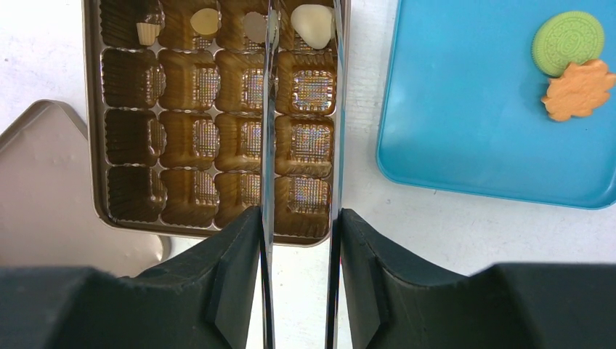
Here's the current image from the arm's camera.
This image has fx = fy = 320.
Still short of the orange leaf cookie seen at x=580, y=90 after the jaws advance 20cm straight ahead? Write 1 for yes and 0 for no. 0
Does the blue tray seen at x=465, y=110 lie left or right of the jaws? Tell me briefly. Right!
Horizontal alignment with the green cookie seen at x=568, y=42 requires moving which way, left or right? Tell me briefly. Going by the photo, right.
